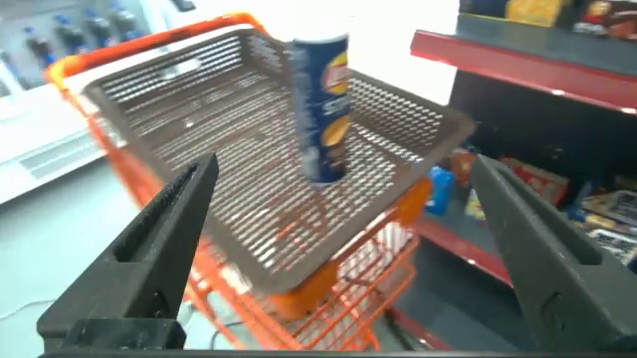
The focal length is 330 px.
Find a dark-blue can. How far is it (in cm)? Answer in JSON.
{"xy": [319, 56], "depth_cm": 32.7}
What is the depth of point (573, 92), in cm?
44.9
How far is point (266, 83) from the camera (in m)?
0.657
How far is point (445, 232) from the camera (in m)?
0.788
